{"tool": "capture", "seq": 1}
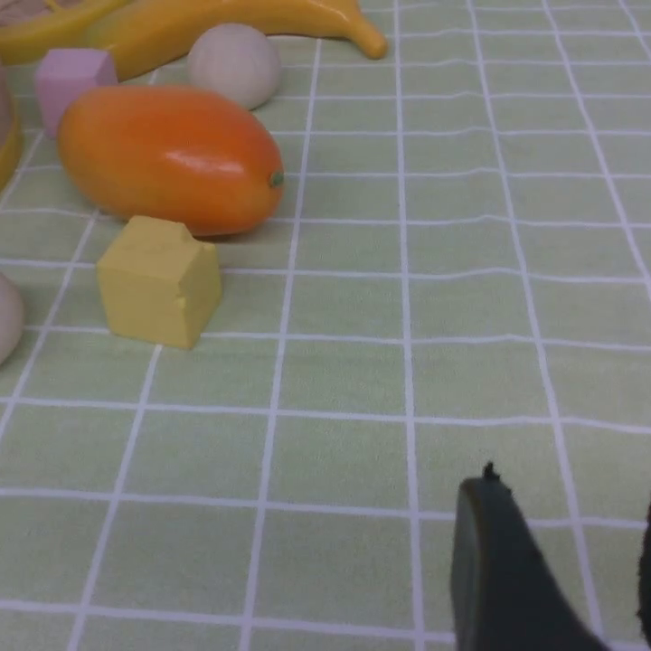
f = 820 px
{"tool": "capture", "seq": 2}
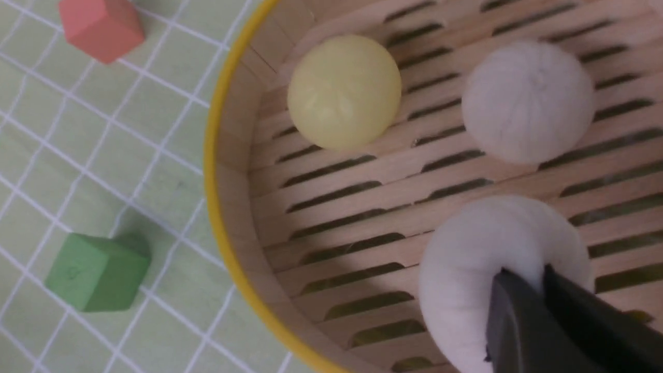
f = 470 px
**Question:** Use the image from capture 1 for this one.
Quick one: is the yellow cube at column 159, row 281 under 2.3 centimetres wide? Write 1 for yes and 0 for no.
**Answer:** 0

